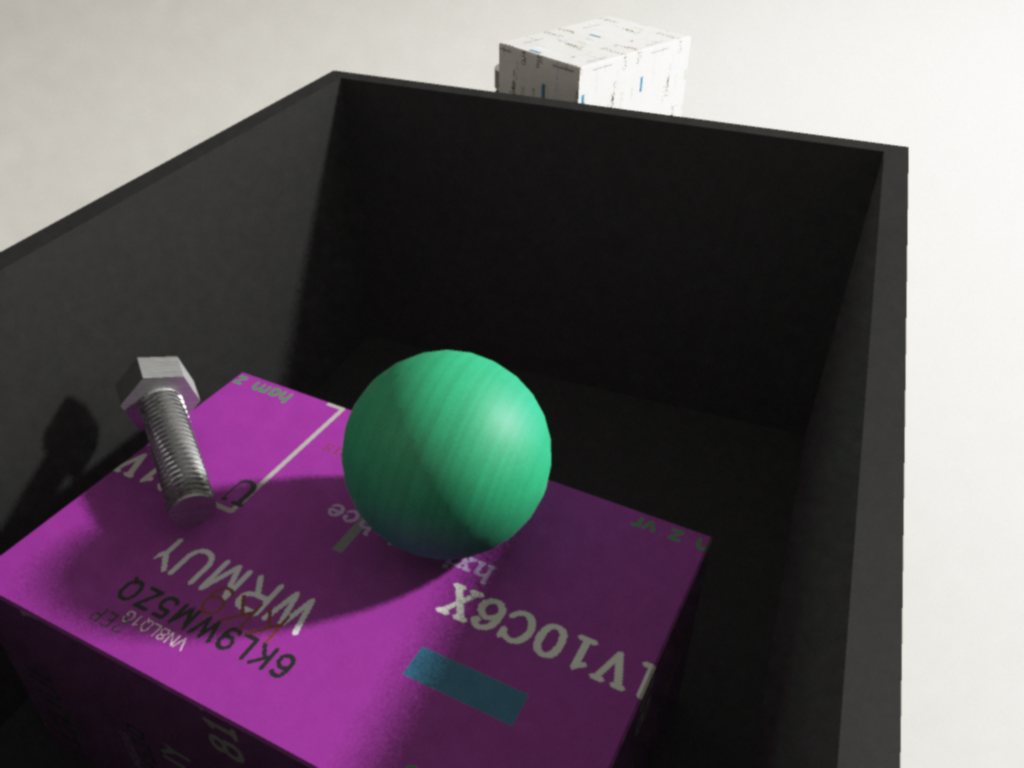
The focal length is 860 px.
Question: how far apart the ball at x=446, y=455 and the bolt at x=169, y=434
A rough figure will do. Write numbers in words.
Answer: Twelve centimetres.

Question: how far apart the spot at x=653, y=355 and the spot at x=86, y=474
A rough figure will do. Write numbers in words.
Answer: Thirty centimetres.

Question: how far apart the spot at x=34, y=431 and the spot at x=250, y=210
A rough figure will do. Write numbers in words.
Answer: Fifteen centimetres.

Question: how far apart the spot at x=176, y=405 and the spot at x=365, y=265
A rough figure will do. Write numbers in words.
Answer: Twenty-three centimetres.

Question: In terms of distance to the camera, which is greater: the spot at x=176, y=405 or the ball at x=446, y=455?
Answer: The spot at x=176, y=405.

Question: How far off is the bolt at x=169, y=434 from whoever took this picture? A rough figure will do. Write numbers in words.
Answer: Thirty-one centimetres.

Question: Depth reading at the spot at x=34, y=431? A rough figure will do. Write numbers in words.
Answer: Thirty-two centimetres.

